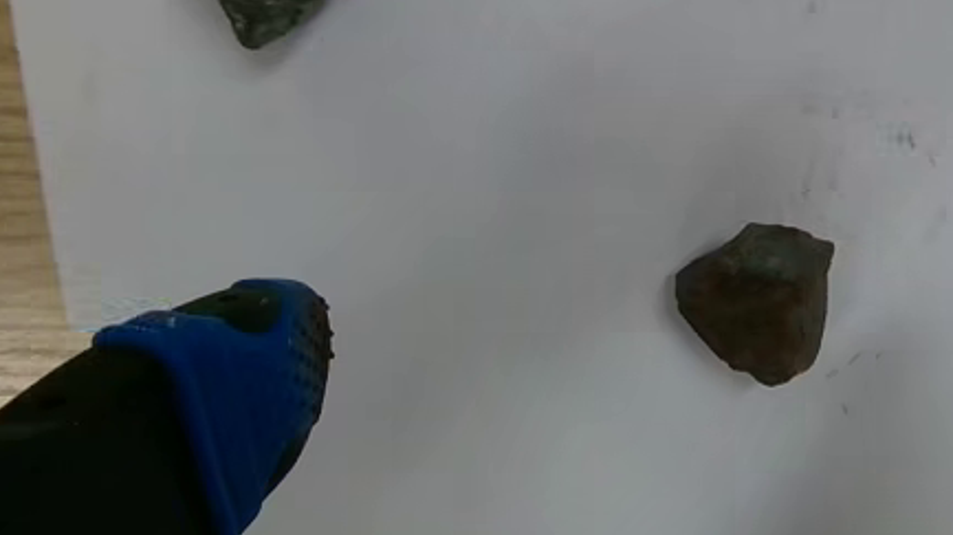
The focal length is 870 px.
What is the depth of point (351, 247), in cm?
14.7
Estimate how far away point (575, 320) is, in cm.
15.2
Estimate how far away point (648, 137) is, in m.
0.14
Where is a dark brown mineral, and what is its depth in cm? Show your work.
Location: (753, 296)
Opposite edges: (676, 294), (825, 310)
Size in the image = sqrt((825 - 676)^2 + (310 - 294)^2) = 150 px
Real size ≈ 2.4 cm
Depth = focal length * real size / size in the image = 870 * 2.4 / 150 = 13.9 cm
